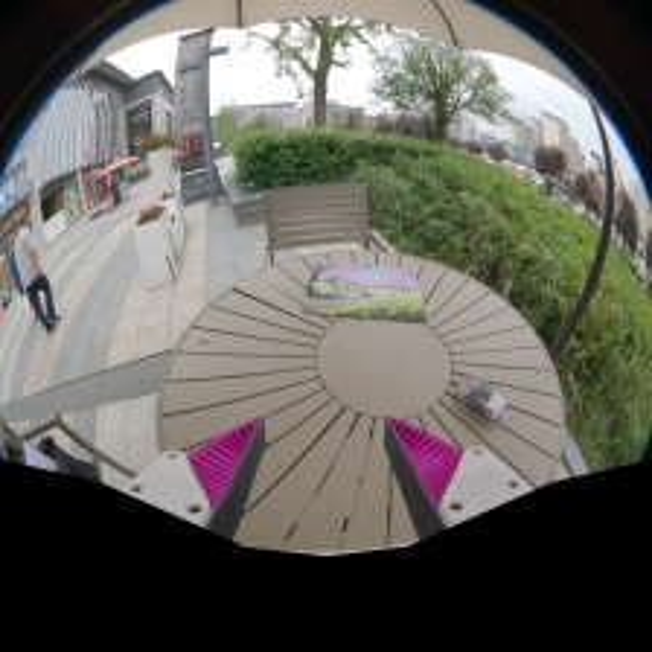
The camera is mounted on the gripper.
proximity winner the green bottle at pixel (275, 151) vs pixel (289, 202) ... Not in this picture.
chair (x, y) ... (315, 219)
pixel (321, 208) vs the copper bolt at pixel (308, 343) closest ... Not in this picture.
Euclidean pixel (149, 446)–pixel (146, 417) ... 19.7 centimetres.
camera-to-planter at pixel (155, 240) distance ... 189.6 centimetres.
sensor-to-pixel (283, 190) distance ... 106.9 centimetres.
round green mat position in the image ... No round green mat in view.
